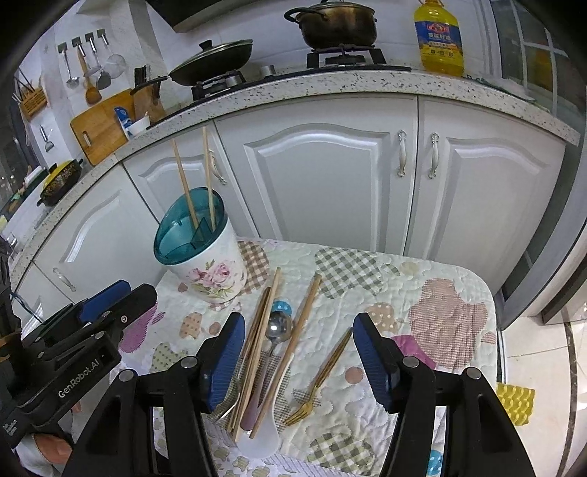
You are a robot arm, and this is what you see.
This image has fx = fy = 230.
depth of the surface at (239, 379): 249 mm
lens-to-holder at (205, 264) distance: 266 mm
the surface at (171, 131) compared to the quilted cloth at (440, 294), nearer: The quilted cloth at (440, 294)
